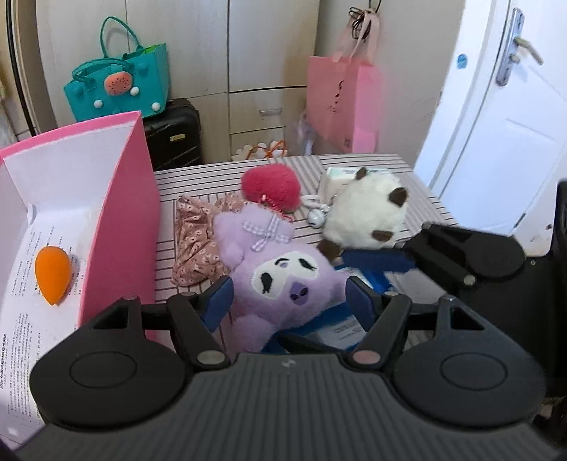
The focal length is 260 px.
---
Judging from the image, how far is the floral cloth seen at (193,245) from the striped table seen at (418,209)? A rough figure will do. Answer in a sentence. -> The Euclidean distance from the floral cloth seen at (193,245) to the striped table seen at (418,209) measures 0.27 meters.
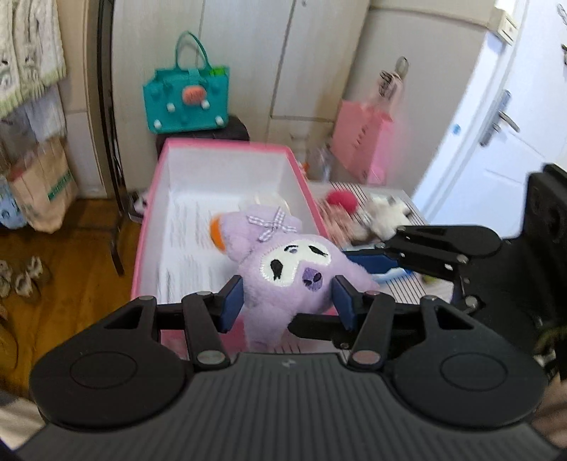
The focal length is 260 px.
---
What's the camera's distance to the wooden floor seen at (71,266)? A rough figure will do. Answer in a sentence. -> Looking through the camera, the wooden floor seen at (71,266) is about 0.91 meters away.
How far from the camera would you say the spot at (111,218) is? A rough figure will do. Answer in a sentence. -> Looking through the camera, the spot at (111,218) is about 1.16 meters away.
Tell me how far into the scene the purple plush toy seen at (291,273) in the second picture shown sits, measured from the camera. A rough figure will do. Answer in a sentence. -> Measured from the camera, the purple plush toy seen at (291,273) in the second picture shown is 0.15 meters away.
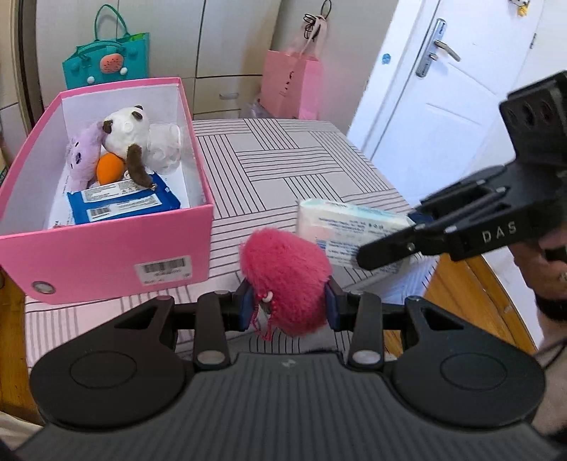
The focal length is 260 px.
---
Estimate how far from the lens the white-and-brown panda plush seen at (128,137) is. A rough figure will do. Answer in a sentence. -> The estimated depth of the white-and-brown panda plush seen at (128,137) from the camera is 0.28 meters.
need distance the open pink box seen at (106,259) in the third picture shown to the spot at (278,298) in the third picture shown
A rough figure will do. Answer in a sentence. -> The distance from the open pink box seen at (106,259) in the third picture shown to the spot at (278,298) in the third picture shown is 0.14 meters.
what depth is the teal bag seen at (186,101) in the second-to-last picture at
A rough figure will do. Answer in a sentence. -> The image puts the teal bag seen at (186,101) in the second-to-last picture at a depth of 0.77 meters.
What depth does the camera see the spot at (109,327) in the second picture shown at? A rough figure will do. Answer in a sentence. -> The spot at (109,327) in the second picture shown sits 0.07 meters from the camera.
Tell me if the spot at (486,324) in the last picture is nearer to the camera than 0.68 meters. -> Nope
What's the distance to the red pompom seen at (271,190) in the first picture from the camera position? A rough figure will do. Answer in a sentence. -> Along the camera's viewing axis, the red pompom seen at (271,190) in the first picture is 0.26 meters out.
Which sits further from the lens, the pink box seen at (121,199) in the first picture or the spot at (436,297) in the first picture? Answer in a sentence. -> Ranking the spot at (436,297) in the first picture and the pink box seen at (121,199) in the first picture by depth, the farther comes out as the spot at (436,297) in the first picture.
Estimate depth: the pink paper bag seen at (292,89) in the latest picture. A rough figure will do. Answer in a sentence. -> In camera coordinates, the pink paper bag seen at (292,89) in the latest picture has a depth of 0.86 meters.
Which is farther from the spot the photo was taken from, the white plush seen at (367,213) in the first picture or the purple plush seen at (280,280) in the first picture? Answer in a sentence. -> Between the white plush seen at (367,213) in the first picture and the purple plush seen at (280,280) in the first picture, the one lying at greater depth is the white plush.
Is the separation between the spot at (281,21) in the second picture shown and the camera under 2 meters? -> Yep
